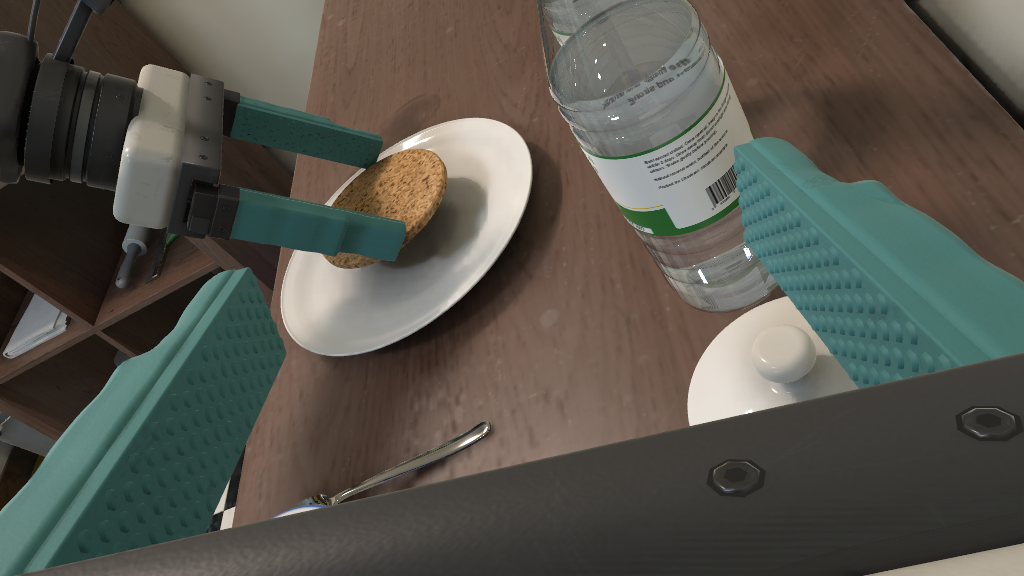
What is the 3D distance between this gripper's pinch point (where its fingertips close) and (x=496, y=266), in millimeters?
307

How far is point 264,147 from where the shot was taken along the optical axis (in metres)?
1.897

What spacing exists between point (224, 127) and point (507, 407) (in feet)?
0.890

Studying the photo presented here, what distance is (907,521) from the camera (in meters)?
0.059

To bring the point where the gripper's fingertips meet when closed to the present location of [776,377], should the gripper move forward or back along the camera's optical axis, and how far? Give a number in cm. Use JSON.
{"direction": "forward", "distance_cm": 6.1}

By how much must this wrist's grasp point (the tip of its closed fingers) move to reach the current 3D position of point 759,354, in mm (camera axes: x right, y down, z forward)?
(80, 28, 65)

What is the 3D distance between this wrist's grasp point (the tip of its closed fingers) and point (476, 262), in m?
0.303

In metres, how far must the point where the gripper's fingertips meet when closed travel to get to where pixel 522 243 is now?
0.308

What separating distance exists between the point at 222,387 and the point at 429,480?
0.893ft

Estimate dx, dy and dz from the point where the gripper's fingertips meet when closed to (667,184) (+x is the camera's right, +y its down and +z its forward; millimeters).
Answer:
(65, -33, 134)

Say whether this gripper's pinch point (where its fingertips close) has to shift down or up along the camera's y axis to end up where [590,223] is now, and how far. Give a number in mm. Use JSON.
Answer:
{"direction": "up", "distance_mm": 30}

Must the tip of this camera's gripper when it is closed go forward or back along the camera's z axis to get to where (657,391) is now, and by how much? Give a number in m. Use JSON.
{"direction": "forward", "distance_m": 0.192}

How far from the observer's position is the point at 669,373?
380mm

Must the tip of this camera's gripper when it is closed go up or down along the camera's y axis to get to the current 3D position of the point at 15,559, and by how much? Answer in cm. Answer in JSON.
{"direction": "down", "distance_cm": 4.2}

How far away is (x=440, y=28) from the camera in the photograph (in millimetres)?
738

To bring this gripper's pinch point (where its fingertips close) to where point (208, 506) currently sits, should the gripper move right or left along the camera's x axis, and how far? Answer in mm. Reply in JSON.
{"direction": "left", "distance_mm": 50}

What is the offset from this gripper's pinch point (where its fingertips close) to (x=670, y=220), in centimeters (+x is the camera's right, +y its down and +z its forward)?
(6.9, -2.0, 15.0)

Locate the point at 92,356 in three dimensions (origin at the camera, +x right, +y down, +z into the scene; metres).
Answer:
(-1.105, 0.180, 2.127)

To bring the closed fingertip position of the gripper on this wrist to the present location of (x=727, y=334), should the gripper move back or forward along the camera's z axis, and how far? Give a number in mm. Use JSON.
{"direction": "forward", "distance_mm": 105}

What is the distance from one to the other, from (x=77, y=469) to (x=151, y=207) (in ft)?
1.131
